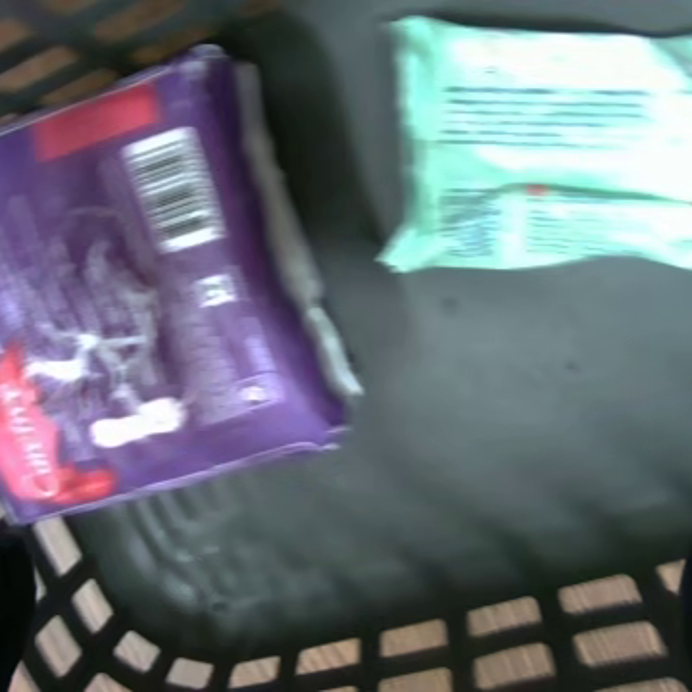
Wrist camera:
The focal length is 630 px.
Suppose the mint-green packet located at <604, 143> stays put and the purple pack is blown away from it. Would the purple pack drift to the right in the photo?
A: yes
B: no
B
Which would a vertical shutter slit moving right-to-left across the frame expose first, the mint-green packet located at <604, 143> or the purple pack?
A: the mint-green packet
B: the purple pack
A
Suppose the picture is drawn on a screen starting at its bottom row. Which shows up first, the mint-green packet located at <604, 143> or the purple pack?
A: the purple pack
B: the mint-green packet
A
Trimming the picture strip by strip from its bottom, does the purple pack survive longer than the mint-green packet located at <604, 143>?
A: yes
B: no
B
